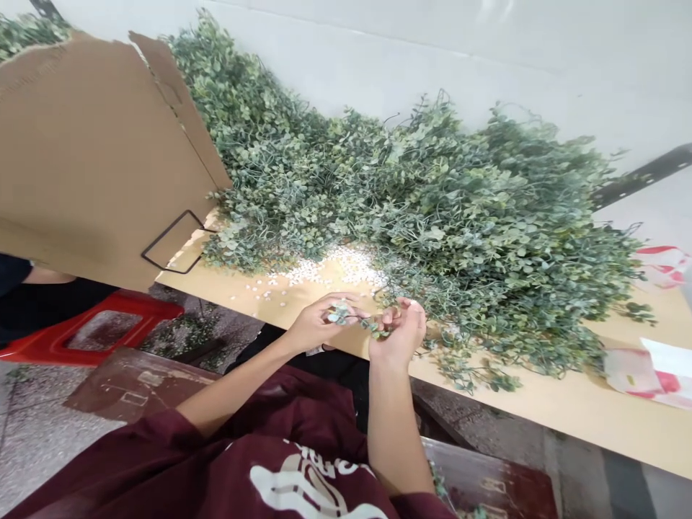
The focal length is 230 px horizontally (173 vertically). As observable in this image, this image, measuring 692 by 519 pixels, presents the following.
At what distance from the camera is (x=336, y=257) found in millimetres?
520

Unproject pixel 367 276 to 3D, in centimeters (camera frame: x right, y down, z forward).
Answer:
(4.4, 5.0, 50.5)

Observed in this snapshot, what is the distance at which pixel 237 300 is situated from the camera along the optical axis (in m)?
0.428

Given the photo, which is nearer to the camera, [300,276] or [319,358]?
[300,276]

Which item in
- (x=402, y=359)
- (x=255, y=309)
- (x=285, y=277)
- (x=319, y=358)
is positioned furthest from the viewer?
(x=319, y=358)

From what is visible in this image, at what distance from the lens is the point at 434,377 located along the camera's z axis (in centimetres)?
42.1

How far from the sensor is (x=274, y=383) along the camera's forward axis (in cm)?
45.5

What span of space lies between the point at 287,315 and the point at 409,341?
8.76 inches

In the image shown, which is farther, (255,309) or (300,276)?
(300,276)

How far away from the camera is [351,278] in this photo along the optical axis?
19.58 inches

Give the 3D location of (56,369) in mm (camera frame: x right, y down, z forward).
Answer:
(-1303, 657, 908)

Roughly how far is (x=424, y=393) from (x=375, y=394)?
37.42 inches

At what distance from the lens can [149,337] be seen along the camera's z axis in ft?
3.343

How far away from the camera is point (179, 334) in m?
1.035

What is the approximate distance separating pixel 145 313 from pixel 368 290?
0.982 m

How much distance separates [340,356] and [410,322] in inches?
11.88

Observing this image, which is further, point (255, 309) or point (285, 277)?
point (285, 277)

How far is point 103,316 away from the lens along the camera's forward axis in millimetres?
1076

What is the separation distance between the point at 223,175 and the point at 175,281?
0.312m

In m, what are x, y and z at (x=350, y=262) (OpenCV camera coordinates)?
(0.009, 0.009, 0.522)

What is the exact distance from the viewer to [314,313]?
1.106 feet

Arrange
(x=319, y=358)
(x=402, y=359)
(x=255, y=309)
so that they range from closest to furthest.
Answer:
(x=402, y=359)
(x=255, y=309)
(x=319, y=358)

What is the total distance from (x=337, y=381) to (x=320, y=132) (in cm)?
75.2
